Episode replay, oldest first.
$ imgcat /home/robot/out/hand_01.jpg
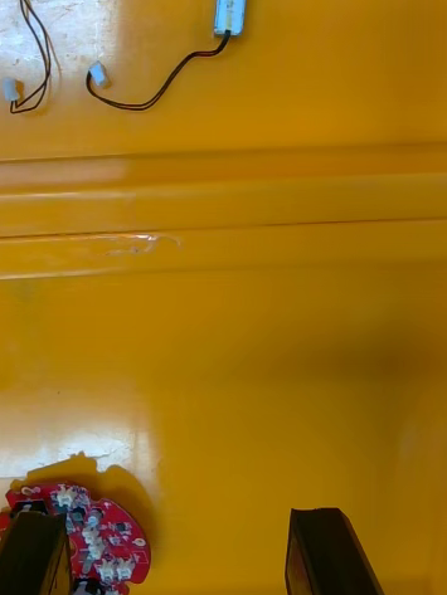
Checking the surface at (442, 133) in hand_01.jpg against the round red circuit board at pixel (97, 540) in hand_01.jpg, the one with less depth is the surface at (442, 133) in hand_01.jpg.
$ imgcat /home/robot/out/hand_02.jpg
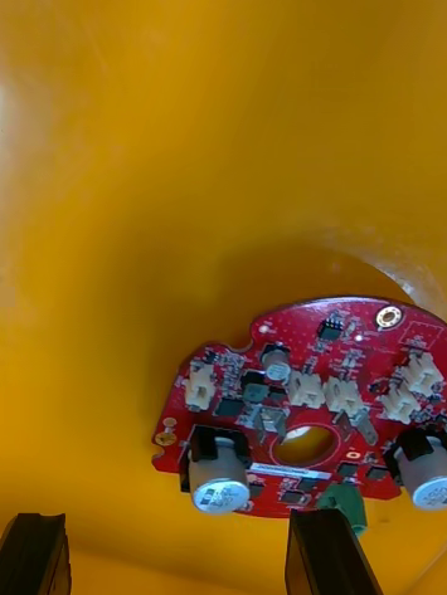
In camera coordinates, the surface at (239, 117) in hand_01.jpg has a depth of 214 mm.
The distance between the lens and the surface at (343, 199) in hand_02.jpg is 127 mm.
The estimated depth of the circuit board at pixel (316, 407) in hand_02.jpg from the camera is 131 mm.
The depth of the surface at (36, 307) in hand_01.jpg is 237 mm.
